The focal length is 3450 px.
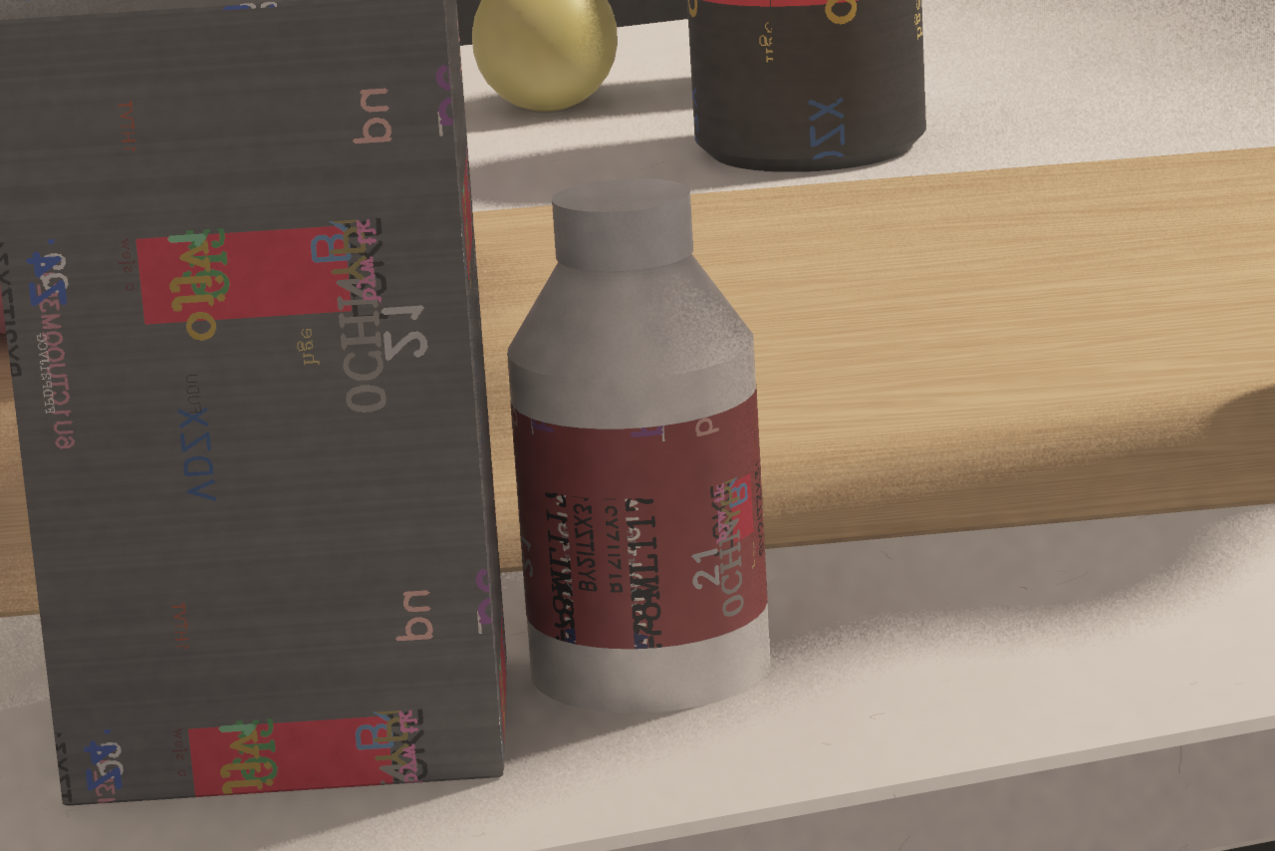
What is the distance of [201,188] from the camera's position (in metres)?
0.682

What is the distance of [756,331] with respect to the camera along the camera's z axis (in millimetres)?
1029

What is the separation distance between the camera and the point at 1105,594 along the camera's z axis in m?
0.804

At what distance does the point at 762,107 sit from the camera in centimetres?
121.5

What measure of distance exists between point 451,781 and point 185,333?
4.36 inches

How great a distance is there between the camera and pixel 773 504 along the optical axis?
2.873 ft

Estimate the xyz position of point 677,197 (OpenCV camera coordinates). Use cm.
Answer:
(0.9, -4.9, 73.8)

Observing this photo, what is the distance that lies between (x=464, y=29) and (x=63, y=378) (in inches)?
36.59

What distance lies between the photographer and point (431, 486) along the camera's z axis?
702mm

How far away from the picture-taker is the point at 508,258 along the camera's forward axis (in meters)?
1.128

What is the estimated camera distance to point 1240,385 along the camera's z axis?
949mm

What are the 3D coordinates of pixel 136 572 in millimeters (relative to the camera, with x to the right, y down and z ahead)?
(-102, 30, 706)

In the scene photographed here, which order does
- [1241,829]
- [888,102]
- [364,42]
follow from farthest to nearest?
1. [888,102]
2. [1241,829]
3. [364,42]

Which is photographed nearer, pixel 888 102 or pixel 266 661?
pixel 266 661

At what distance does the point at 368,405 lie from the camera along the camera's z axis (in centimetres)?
69.6

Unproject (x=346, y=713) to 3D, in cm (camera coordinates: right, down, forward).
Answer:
(-6.0, 6.0, 71.6)

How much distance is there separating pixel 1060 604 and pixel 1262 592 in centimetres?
4.7

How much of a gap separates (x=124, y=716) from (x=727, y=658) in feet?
0.434

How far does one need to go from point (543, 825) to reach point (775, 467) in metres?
0.225

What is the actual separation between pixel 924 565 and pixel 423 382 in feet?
0.592

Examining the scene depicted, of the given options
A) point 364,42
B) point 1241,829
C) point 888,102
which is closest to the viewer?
point 364,42

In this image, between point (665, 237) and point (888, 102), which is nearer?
point (665, 237)
